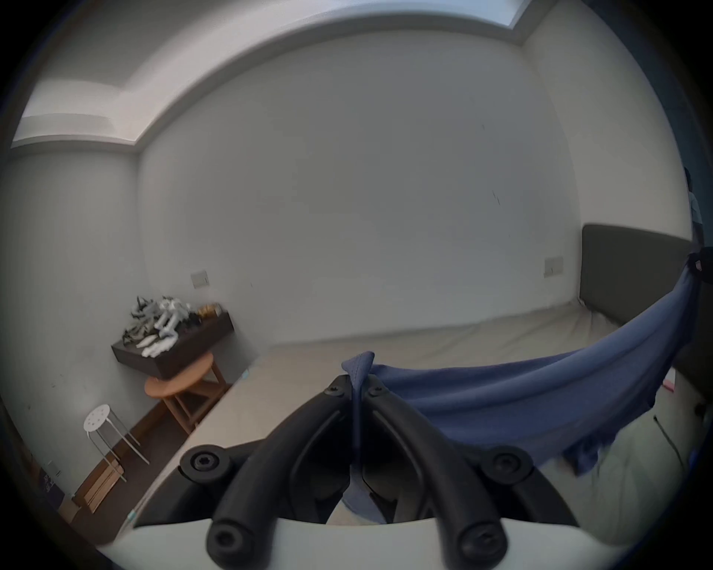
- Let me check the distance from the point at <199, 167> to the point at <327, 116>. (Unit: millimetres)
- 867 millimetres
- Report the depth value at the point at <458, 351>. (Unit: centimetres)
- 81.7 centimetres
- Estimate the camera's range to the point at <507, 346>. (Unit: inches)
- 29.3 inches
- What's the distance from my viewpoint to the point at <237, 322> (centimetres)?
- 120.9 centimetres
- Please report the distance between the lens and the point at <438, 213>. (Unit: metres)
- 0.897 metres
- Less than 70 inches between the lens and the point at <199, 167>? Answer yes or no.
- yes
